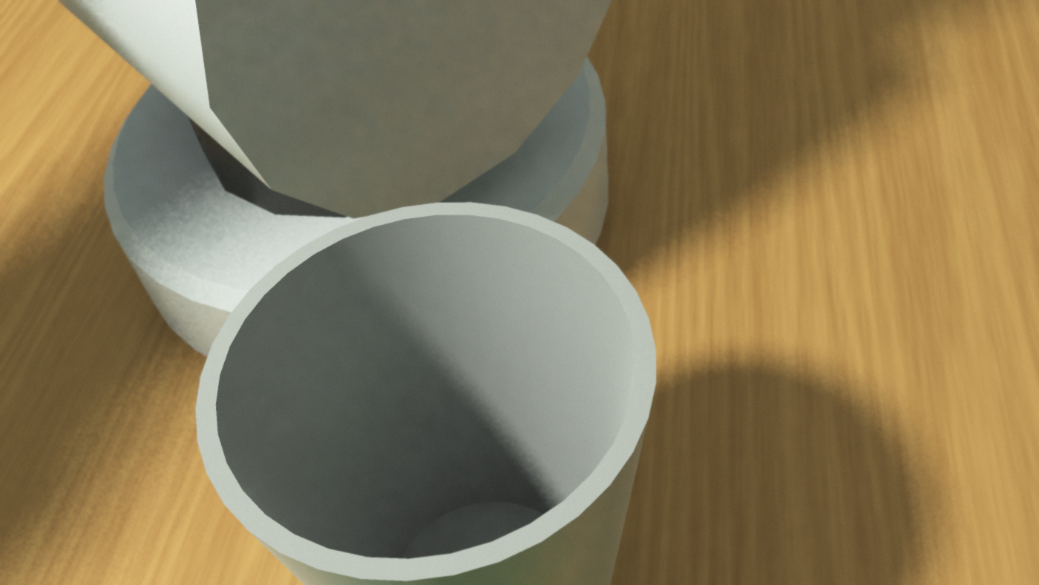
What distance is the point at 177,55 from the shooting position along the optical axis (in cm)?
17.3

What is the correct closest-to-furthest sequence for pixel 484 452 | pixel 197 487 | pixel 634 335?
pixel 634 335
pixel 484 452
pixel 197 487

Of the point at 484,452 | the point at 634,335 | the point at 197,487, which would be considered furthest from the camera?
the point at 197,487

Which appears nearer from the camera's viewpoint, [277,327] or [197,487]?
[277,327]

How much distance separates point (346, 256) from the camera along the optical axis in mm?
170

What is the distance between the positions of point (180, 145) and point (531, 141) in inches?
3.75

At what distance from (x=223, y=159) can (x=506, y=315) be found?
0.322 ft

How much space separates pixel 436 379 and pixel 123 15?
90 millimetres

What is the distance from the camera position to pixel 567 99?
0.265 meters

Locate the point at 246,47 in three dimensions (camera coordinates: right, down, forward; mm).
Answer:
(-47, -42, 170)

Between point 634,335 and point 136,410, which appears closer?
point 634,335

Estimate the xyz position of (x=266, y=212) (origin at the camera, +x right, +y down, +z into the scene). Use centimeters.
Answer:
(-6.3, -2.0, 24.7)

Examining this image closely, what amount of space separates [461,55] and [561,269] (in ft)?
0.205

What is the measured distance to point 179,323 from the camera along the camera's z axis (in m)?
0.253

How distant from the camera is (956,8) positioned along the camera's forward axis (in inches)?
13.06

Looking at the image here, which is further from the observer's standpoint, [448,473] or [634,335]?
[448,473]

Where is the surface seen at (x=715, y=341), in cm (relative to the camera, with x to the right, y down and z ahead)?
(4.9, 1.2, 25.1)

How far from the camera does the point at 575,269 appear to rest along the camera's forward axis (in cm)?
16.4

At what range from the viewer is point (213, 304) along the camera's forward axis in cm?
23.3

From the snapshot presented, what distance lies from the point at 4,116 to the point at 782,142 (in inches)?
10.28

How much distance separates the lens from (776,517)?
21.8 centimetres

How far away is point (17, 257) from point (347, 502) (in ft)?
0.538

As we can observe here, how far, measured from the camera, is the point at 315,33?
17.8cm
